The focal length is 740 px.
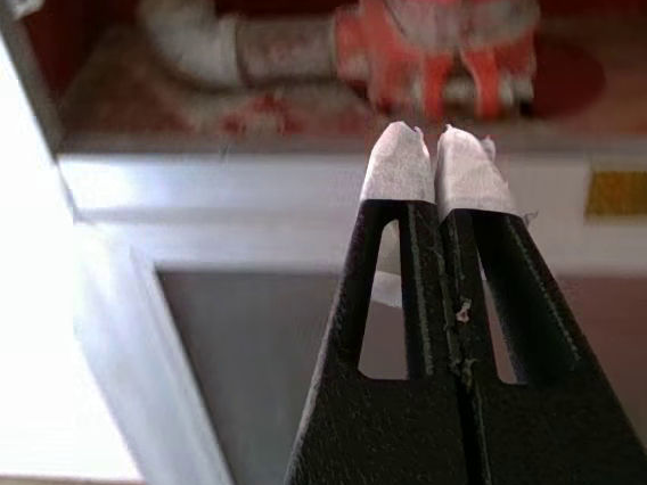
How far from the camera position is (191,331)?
0.47 m

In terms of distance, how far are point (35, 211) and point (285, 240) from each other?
136 mm

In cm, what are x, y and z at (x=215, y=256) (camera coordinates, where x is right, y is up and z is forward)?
(-5.9, -0.7, 41.5)

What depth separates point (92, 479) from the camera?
3.675 ft

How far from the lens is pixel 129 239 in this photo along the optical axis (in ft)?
1.36

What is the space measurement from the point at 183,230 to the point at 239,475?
10.52 inches

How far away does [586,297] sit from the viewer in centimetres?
40.1

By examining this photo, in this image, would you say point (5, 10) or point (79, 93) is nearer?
point (5, 10)

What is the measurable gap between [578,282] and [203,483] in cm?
35.3

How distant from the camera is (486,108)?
36.3 cm

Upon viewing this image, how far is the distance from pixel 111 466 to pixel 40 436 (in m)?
0.11

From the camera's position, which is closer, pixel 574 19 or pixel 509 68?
pixel 509 68

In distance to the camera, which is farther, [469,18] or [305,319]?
[305,319]

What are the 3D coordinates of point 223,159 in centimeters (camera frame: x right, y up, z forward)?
(-4.9, 4.2, 36.8)

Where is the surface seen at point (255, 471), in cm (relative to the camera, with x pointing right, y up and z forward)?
(-5.1, -17.6, 58.8)

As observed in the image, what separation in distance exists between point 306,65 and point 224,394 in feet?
0.78

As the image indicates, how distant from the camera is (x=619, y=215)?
0.36 metres

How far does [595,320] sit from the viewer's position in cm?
41.5

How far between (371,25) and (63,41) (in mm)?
185

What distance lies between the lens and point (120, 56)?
47.2 centimetres

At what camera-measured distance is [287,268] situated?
41.7 cm
